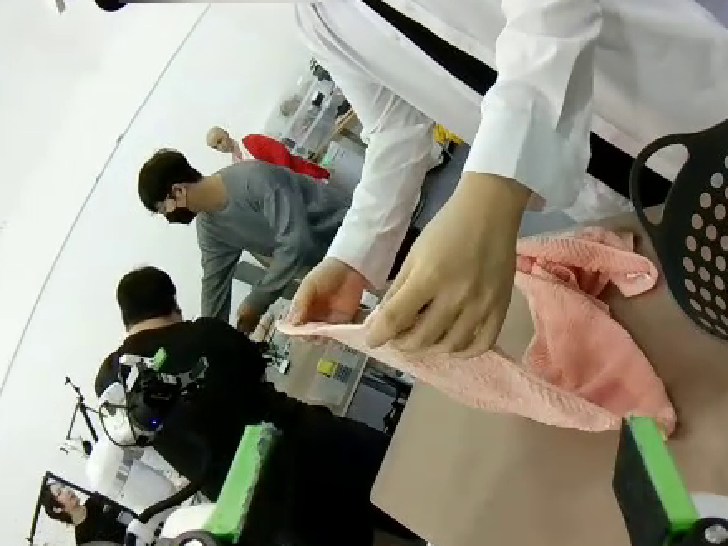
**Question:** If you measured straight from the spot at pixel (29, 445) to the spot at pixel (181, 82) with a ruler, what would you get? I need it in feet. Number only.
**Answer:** 10.4

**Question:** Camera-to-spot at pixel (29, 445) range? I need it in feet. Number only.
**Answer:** 13.4

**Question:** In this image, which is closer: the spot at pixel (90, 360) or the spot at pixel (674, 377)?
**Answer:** spot at pixel (674, 377)

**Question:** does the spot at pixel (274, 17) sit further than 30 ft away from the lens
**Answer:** No.

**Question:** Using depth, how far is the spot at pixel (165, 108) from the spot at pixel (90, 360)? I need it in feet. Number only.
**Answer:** 6.8

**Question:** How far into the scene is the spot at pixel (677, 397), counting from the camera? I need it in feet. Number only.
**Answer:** 2.0

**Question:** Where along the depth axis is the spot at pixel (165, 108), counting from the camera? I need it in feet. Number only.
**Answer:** 15.0

